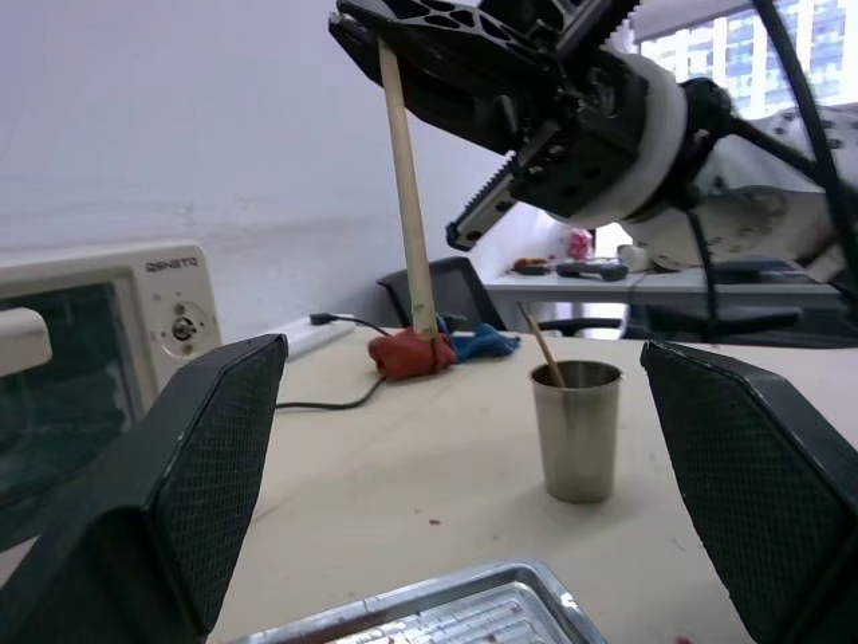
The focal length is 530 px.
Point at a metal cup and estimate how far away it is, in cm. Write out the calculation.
Position in the image: (577, 416)
Opposite edges: (575, 361), (575, 502)
Size in the image = 502 - 361 = 141 px
Actual size ≈ 9.9 cm
Distance from the camera = focal length · actual size / size in the image = 530 · 9.9 / 141 = 37.2 cm
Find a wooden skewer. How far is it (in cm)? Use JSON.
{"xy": [389, 61], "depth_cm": 15.8}
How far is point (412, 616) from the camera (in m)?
0.267
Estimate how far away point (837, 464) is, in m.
0.061
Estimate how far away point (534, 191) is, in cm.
19.5
